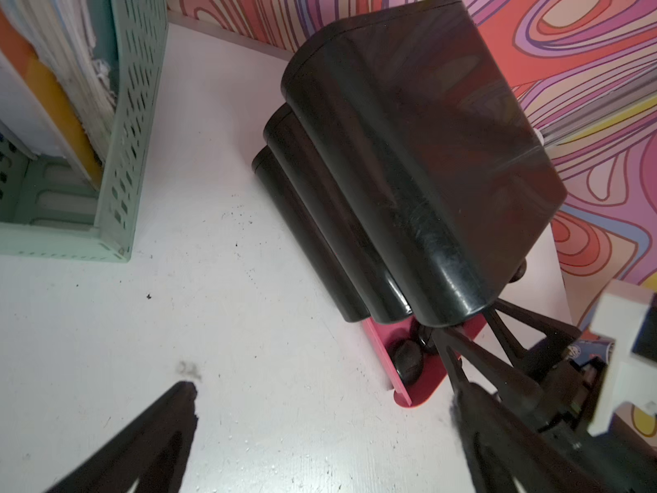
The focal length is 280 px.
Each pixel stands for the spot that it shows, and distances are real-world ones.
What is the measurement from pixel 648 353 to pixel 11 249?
429 millimetres

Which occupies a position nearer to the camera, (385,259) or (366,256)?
(385,259)

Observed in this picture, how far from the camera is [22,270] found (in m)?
0.22

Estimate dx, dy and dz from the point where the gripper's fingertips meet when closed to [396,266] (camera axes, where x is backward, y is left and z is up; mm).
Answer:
(-95, -48, 36)

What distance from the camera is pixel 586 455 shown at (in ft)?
0.60

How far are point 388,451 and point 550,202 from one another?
294 millimetres

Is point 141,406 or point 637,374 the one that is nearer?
point 637,374

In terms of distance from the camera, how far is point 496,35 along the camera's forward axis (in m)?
0.41

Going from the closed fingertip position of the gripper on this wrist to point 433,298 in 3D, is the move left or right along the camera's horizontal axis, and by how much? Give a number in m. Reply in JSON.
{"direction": "right", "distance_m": 0.070}

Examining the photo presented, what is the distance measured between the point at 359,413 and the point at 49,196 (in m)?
0.36

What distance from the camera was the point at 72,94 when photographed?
15.7 centimetres

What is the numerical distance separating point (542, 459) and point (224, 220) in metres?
0.29

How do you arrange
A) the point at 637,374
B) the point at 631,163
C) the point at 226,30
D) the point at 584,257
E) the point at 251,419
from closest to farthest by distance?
the point at 637,374
the point at 251,419
the point at 226,30
the point at 631,163
the point at 584,257

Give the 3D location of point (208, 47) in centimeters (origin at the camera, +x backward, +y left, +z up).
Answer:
(-32.5, 14.4, 22.3)

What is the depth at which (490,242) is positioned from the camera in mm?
186

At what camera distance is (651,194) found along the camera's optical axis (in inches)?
19.86

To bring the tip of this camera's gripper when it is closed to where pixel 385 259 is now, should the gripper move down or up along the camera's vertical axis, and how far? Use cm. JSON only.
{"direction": "up", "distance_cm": 4.1}

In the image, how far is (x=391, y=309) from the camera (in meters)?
0.24

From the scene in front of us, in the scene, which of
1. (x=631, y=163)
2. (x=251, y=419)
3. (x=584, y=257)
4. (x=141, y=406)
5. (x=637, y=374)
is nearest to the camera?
(x=637, y=374)

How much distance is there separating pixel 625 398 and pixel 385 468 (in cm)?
23.5

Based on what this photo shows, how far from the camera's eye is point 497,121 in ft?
0.72

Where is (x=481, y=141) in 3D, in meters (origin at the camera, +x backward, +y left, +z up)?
(-0.204, -0.113, 0.073)

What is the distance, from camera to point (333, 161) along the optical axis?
0.609 feet

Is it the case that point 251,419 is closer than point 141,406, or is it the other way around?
point 141,406

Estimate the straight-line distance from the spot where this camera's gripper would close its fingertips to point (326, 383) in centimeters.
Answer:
23.0

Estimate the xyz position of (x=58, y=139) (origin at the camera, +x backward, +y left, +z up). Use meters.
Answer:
(-0.168, 0.168, 0.063)

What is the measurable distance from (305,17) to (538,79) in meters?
0.43
